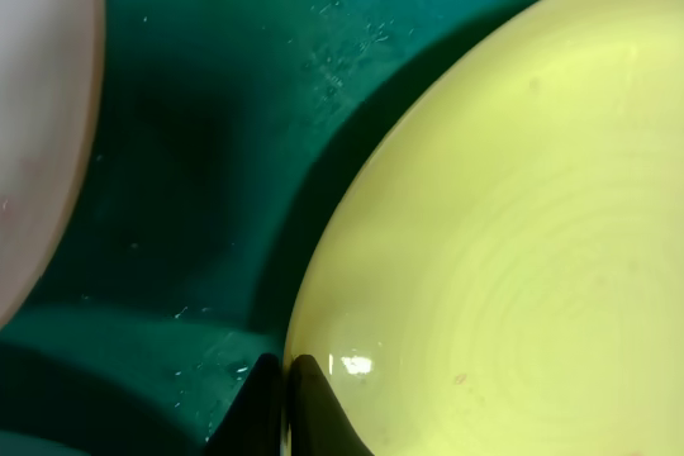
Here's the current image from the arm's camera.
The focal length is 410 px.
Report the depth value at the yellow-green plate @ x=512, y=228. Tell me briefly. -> Its depth is about 0.10m.
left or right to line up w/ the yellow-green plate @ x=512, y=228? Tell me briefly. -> For the yellow-green plate @ x=512, y=228, it's right.
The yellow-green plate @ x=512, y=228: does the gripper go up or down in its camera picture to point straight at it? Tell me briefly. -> Up.
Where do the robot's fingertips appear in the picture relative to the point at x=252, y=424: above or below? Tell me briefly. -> The robot's fingertips appear above the point at x=252, y=424 in the picture.
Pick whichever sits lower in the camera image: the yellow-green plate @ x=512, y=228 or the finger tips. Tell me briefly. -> The finger tips are lower in the camera image.
